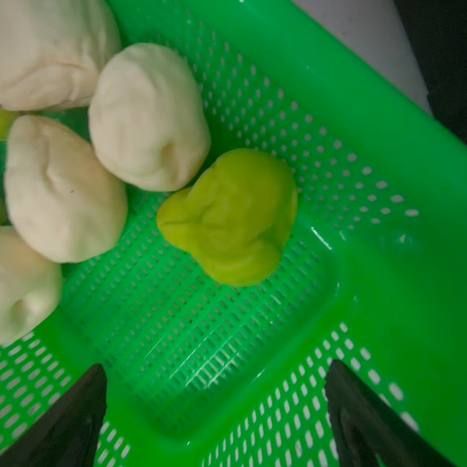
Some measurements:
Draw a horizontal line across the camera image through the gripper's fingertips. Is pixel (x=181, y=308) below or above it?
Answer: above
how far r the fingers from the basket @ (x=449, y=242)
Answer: 0.093 m
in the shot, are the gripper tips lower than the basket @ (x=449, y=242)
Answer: yes
